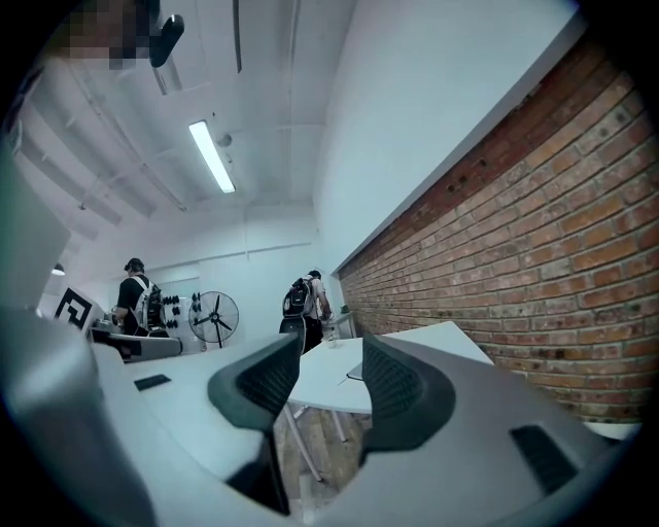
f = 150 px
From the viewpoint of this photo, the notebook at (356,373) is 45.6 cm away.
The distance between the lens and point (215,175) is 174.7 cm.
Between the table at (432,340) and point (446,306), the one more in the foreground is the table at (432,340).
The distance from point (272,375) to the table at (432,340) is 71.7 cm.
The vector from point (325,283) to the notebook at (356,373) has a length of 233.2 cm.
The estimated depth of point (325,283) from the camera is 278.2 cm.
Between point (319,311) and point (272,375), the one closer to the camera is point (272,375).
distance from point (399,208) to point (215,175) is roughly 238.2 cm
